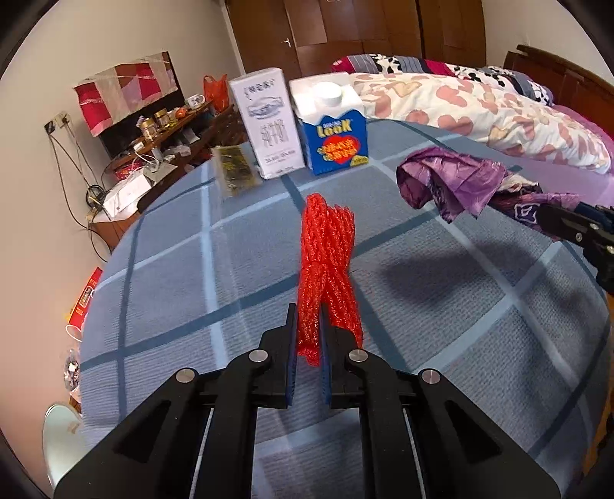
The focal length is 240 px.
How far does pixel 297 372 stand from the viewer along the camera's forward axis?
0.132 meters

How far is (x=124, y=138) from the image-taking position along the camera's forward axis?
97.1 cm

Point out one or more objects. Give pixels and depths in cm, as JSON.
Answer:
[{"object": "tall white printed box", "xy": [264, 123], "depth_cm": 22.8}, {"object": "white cap", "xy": [329, 95], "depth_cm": 20.3}]

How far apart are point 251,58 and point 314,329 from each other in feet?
13.370

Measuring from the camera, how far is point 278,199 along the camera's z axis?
247 millimetres

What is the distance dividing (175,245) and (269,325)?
15.1 centimetres

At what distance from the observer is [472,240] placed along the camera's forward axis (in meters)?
0.165

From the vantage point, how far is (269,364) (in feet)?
0.243

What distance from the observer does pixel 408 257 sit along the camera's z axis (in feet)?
0.559

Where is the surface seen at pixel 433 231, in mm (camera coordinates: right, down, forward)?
(107, -18, 181)

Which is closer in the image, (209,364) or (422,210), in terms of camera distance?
(209,364)

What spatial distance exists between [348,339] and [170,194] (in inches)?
12.98

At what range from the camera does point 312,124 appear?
8.72 inches

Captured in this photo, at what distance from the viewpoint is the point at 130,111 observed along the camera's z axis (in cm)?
93.1

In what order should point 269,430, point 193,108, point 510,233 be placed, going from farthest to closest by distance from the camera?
1. point 193,108
2. point 510,233
3. point 269,430

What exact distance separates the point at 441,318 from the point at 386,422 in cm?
10.9

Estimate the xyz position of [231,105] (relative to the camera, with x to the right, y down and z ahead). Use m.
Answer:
(-0.652, -1.250, 1.661)

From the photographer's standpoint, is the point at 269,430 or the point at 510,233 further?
the point at 510,233
